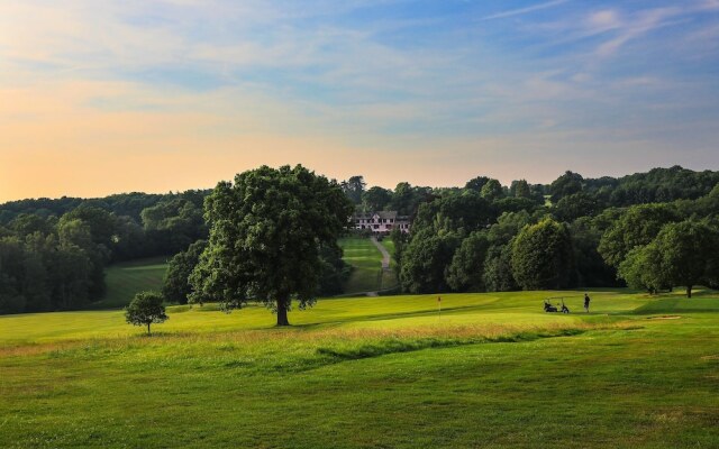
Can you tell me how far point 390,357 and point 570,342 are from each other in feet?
30.3

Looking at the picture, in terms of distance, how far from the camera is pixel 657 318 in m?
43.9

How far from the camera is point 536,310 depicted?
5641 cm

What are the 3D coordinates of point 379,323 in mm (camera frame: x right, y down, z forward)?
(1395, 7056, 46062)

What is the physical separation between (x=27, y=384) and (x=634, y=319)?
36272 millimetres

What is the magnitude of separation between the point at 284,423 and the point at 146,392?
24.9 ft

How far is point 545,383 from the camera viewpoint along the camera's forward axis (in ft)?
71.2

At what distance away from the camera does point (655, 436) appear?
15.1m

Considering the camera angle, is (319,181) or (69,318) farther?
(69,318)

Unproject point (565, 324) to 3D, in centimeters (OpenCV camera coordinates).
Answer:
(1260, 614, 3966)

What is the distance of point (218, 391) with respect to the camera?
22.1 m

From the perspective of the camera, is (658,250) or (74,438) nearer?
(74,438)

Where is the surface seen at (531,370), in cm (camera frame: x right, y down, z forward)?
(636, 540, 2392)

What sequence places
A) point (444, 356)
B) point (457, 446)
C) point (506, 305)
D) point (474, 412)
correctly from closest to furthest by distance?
point (457, 446), point (474, 412), point (444, 356), point (506, 305)

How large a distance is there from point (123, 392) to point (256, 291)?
31269mm

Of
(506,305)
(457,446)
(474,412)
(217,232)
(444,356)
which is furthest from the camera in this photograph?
(506,305)

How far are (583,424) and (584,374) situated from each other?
704cm

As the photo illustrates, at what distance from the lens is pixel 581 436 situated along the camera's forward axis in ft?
50.3

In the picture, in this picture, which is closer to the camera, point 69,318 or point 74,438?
point 74,438

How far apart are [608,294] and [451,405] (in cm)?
6296

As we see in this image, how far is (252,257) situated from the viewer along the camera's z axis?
52688 millimetres

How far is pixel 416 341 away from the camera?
32.6m

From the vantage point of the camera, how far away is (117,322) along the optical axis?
2594 inches
